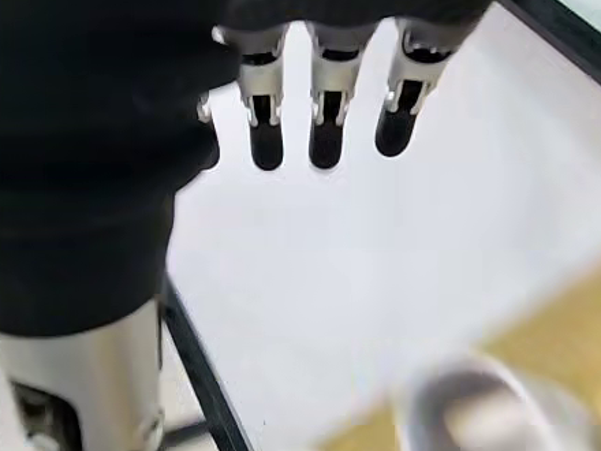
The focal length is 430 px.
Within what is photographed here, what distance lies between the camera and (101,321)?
0.055m

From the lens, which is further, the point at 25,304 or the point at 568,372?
the point at 568,372

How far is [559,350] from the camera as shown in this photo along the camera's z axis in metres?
0.353

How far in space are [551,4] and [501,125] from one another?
120 mm

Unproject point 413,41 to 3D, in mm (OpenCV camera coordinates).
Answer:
(24, -41, 103)

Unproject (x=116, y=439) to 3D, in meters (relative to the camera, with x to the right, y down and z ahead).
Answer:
(-0.032, 0.037, 0.069)

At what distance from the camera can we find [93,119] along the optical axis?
45 millimetres

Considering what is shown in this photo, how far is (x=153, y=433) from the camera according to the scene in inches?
2.99

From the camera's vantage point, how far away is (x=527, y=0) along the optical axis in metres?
0.460

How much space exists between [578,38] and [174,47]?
1.599ft

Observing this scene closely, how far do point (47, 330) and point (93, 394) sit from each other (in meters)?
0.014

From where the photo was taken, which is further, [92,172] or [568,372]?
[568,372]

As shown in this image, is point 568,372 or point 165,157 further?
point 568,372

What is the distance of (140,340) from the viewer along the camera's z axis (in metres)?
0.063

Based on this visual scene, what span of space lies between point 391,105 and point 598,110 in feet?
1.123

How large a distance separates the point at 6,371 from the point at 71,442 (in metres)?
0.016

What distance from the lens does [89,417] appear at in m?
0.063

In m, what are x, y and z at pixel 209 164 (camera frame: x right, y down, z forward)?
(-0.014, -0.010, 0.066)

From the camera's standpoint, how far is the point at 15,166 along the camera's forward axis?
4.3cm

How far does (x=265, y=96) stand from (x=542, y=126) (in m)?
0.353

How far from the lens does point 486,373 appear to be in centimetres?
27.6
